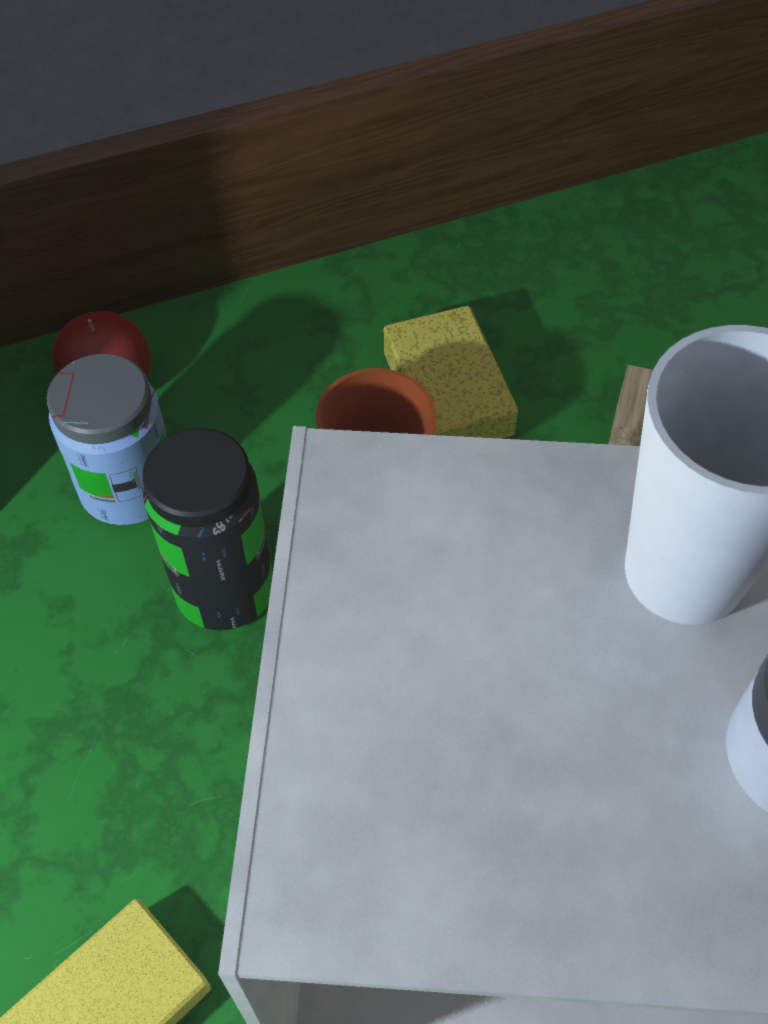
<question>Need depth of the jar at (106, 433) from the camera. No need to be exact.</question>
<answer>About 756 mm</answer>
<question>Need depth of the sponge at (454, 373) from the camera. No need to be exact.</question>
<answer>About 870 mm</answer>
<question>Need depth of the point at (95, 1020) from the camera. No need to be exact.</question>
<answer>About 649 mm</answer>
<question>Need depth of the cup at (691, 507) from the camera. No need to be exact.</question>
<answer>About 415 mm</answer>
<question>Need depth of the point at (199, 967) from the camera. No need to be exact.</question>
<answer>About 689 mm</answer>
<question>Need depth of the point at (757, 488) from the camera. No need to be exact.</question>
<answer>About 393 mm</answer>
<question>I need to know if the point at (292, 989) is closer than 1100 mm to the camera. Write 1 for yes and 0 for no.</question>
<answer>1</answer>
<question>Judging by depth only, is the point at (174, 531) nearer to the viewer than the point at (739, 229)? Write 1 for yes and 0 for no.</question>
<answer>1</answer>
